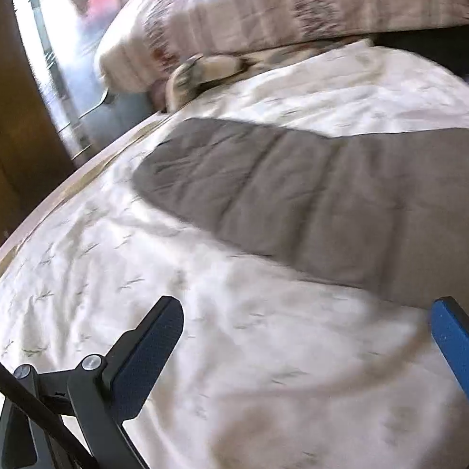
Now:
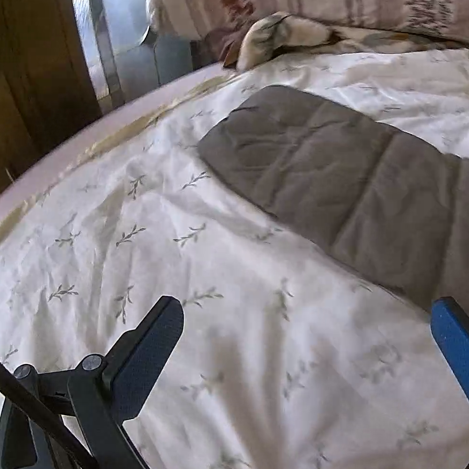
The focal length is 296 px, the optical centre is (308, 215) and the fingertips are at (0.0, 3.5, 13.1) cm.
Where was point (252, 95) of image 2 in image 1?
[172, 131]
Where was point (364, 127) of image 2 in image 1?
[255, 134]
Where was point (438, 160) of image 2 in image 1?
[319, 144]
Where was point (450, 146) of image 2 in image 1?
[344, 130]
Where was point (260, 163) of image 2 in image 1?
[170, 181]
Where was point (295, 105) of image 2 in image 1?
[201, 131]
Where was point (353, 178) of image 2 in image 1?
[237, 176]
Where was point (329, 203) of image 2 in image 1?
[215, 200]
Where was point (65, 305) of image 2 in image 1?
[45, 304]
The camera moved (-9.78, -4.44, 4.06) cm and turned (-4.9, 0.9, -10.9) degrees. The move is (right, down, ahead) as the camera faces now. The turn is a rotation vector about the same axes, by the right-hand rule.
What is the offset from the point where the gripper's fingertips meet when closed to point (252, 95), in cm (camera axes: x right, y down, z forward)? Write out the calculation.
Same point in image 1: (172, 131)
Lens distortion: too large to triangulate
Depth by eye ≈ 29.5 cm
Right of the camera ≈ -6.0 cm
Down from the camera ≈ -12.9 cm
From the fingertips = (right, down, depth) - fingertips = (-6.0, -12.9, 29.5) - (0.0, 3.5, 13.1) = (-6.0, -16.4, 16.4) cm
Between the fingers? no
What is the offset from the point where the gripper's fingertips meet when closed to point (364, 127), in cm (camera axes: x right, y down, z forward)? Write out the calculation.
Same point in image 1: (255, 134)
Lens distortion: small
Corrected for the turn = (255, 134) rotated by (4.9, -0.9, 10.9) degrees = (268, 97)
Parallax in x = 268 - 364 = -96 px
Pixels from centre = 268 - 308 = -40 px
Depth = (focal length × move right - pixels from centre × move ahead) / parallax = (296 × (-9.78) - (-40) × 4.06) / (-96) = (-2894.88 - (-162.4)) / (-96) = -2732.48 / (-96) = 28.5 cm
Right of the camera ≈ 5.6 cm
Down from the camera ≈ -8.8 cm
From the fingertips = (right, down, depth) - fingertips = (5.6, -8.8, 28.5) - (0.0, 3.5, 13.1) = (5.6, -12.3, 15.4) cm
Between the fingers? no
